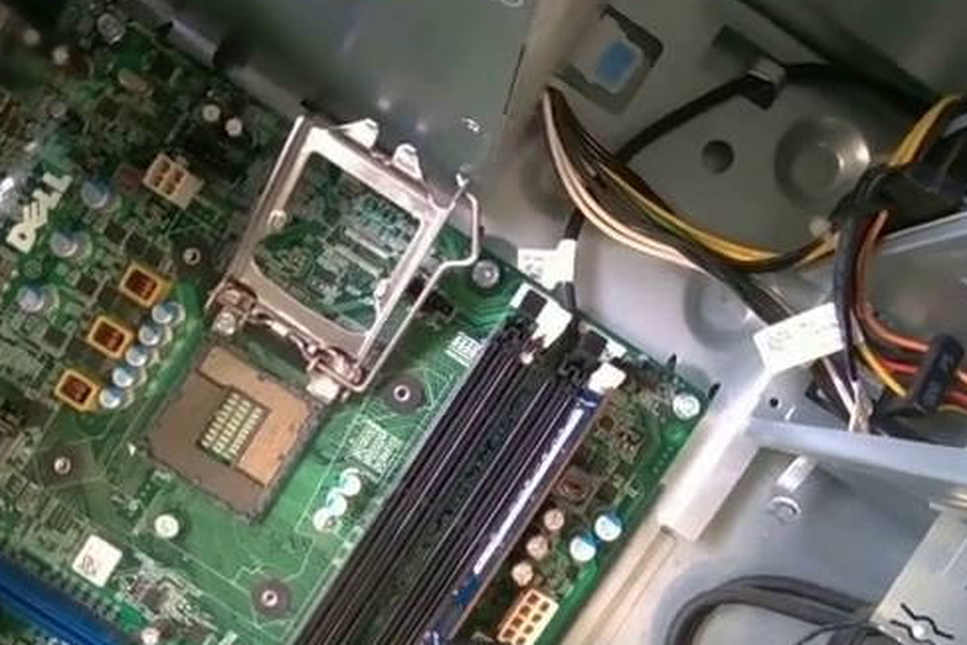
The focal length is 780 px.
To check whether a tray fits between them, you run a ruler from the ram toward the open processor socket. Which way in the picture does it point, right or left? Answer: left
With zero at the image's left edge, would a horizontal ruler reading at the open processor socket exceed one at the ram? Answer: no
